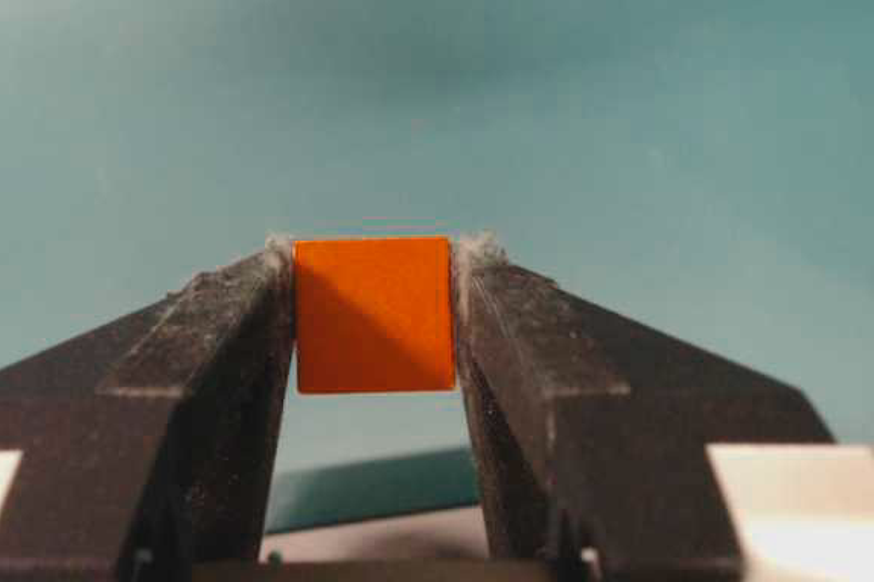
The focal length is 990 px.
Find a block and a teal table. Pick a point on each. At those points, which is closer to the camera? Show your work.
Block: at (373, 313), depth ≈ 15.4 cm
Teal table: at (585, 49), depth ≈ 32.4 cm
Compare the depths: 15.4 < 32.4
Closer: block
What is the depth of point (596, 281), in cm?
31.9
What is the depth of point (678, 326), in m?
0.317
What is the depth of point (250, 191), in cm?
32.7
